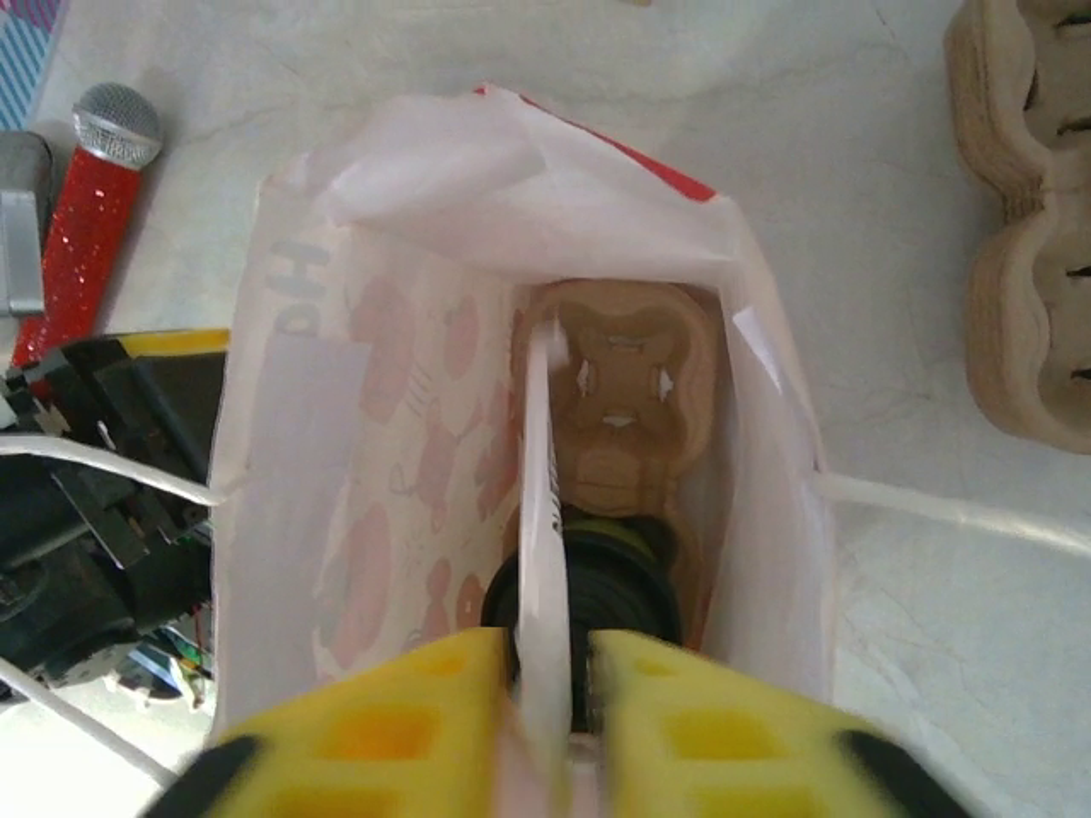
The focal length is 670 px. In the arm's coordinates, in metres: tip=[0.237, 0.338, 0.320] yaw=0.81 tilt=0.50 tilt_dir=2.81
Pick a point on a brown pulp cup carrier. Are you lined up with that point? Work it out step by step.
Brown pulp cup carrier: at (623, 375)
Going straight down, the gripper lands at: (656, 471)
Gap right in the picture ≈ -0.021 m
Gap up in the picture ≈ 0.052 m
Picture right, in the arm's axes = (cos(yaw), sin(yaw)) = (cos(0.81), sin(0.81)) = (0.689, 0.724)
Picture up, in the arm's axes = (-sin(yaw), cos(yaw)) = (-0.724, 0.689)
Move = gap right × picture right + gap up × picture up = -0.021 × (0.689, 0.724) + 0.052 × (-0.724, 0.689) = (-0.052, 0.021) m
Goal = tip + move = (0.237, 0.338) + (-0.052, 0.021) = (0.185, 0.359) m
Distance to move = √((-0.052)² + 0.021²) = 0.056 m
Lined up (within 0.02 m)? 0.056 ≥ 0.02, so no
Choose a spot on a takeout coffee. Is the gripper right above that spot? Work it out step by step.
Takeout coffee: at (626, 571)
Going straight down, the gripper lands at: (656, 471)
Gap right in the picture ≈ -0.009 m
Gap up in the picture ≈ -0.034 m
Picture right, in the arm's axes = (cos(yaw), sin(yaw)) = (cos(0.81), sin(0.81)) = (0.689, 0.724)
Picture up, in the arm's axes = (-sin(yaw), cos(yaw)) = (-0.724, 0.689)
Move = gap right × picture right + gap up × picture up = -0.009 × (0.689, 0.724) + (-0.034) × (-0.724, 0.689) = (0.018, -0.030) m
Goal = tip + move = (0.237, 0.338) + (0.018, -0.030) = (0.255, 0.308) m
Distance to move = √(0.018² + (-0.030)²) = 0.035 m
Lined up (within 0.02 m)? 0.035 ≥ 0.02, so no
